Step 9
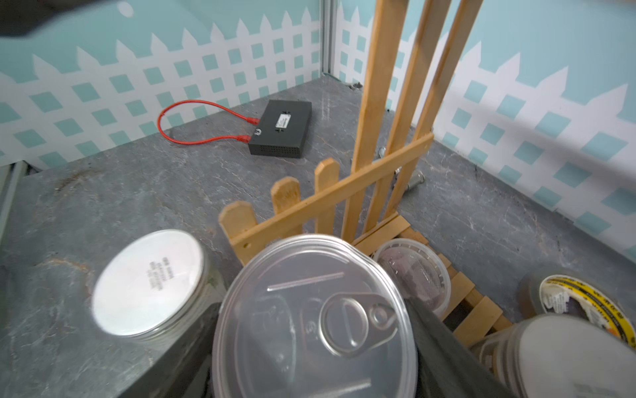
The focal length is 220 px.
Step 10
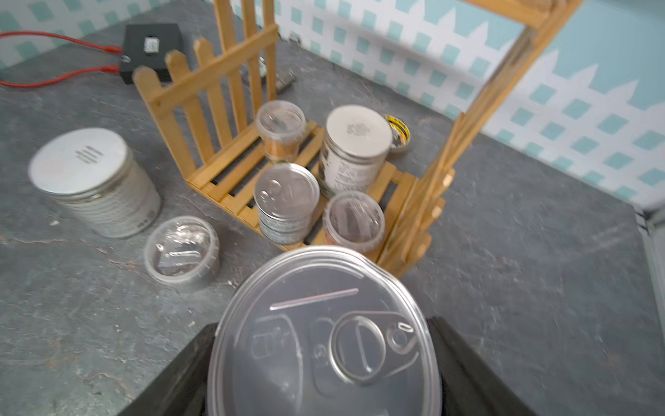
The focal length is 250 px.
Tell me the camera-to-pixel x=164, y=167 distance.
In camera coordinates, pixel x=164, y=167 has a depth of 14.9 in.
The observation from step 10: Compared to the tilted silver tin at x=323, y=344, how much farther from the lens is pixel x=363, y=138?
Compared with the tilted silver tin at x=323, y=344, pixel x=363, y=138 is farther from the lens by 8.7 in.
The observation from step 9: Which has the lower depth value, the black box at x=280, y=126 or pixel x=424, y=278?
For the black box at x=280, y=126 versus pixel x=424, y=278, closer to the camera is pixel x=424, y=278.
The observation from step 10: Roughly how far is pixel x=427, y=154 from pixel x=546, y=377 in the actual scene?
distance from pixel x=427, y=154 to pixel x=546, y=377 is roughly 13.4 in
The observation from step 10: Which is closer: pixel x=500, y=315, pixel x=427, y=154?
Between pixel x=500, y=315 and pixel x=427, y=154, the one more in the foreground is pixel x=500, y=315.
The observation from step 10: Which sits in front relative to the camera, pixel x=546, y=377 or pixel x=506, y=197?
Of pixel x=546, y=377 and pixel x=506, y=197, the shallower in depth is pixel x=546, y=377.
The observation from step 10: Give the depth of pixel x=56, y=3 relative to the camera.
The camera sees pixel x=56, y=3 at a depth of 18.9 in.
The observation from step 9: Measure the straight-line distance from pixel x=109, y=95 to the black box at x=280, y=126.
In the real scene, pixel x=109, y=95 and the black box at x=280, y=126 are separated by 13.8 in, point to point.
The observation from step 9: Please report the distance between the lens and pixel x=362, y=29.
Pixel x=362, y=29 lies at roughly 21.5 in from the camera.
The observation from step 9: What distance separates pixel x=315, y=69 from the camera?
From the lens, pixel x=315, y=69 is about 27.1 in away.
